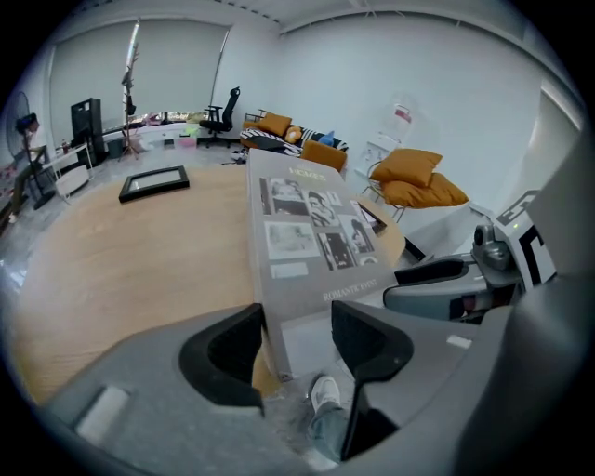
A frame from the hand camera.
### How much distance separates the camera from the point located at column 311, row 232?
12.7 cm, roughly.

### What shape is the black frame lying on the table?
Rectangular

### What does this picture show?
A fisheye view from a gripper shows its dark jaws around a grey, photo-covered, book-like item at a wooden table, with a black frame on the table and orange cushions and chairs in the room beyond.

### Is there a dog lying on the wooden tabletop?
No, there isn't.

